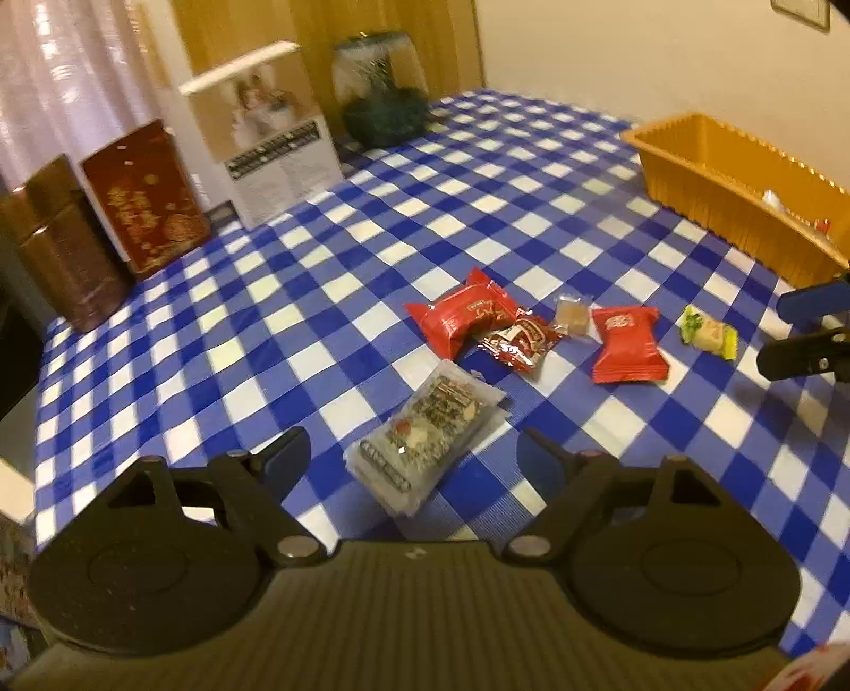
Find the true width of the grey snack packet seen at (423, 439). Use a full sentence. The real width of the grey snack packet seen at (423, 439) is roughly 41 millimetres.
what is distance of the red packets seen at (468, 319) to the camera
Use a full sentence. The red packets seen at (468, 319) appear at a camera distance of 241 millimetres.
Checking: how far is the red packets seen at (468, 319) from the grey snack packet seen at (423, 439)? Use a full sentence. Measured point to point, the red packets seen at (468, 319) and the grey snack packet seen at (423, 439) are 82 millimetres apart.
